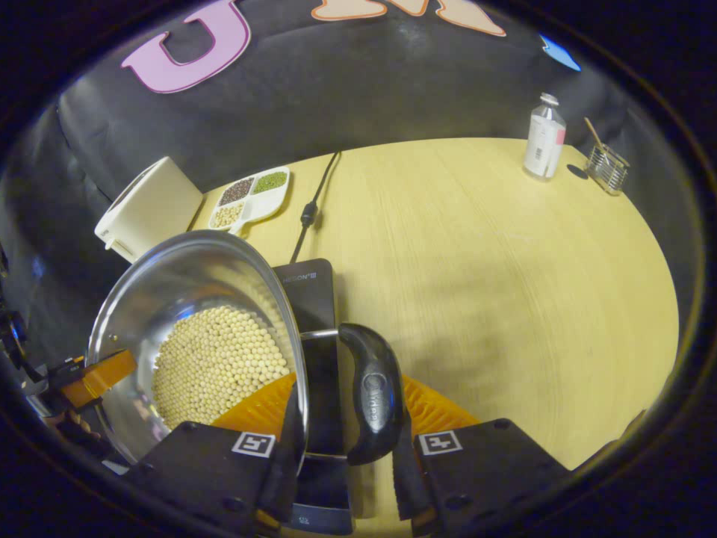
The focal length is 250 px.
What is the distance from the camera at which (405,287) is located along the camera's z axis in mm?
265

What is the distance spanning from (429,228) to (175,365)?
359mm

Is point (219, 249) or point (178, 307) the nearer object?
point (219, 249)

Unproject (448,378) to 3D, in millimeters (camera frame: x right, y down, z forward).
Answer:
(89, 119, 199)

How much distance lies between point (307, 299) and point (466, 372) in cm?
17.5

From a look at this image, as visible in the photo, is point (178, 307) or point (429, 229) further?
point (429, 229)

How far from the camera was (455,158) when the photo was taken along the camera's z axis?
1.243ft

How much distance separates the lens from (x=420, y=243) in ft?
0.960

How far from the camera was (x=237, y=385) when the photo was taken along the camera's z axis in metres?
0.158

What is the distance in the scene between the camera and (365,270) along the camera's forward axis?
0.944ft

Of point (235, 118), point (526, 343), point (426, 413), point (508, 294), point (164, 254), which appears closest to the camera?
point (426, 413)

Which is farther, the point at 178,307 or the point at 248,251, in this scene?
the point at 178,307

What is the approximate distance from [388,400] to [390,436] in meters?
0.019

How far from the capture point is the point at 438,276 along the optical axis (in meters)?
0.262

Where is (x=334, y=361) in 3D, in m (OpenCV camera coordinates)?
(-0.017, 0.080, 0.170)

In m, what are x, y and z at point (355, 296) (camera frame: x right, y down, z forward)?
(-0.003, 0.035, 0.271)

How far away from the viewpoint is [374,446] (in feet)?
0.237

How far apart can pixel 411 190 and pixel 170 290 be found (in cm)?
35.7

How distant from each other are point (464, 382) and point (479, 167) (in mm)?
385

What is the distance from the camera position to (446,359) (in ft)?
0.689

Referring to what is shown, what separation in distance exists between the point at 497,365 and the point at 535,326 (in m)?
0.065

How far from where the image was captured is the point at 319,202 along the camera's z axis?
376mm

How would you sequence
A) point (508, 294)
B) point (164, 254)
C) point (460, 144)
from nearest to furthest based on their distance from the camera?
point (164, 254) < point (508, 294) < point (460, 144)
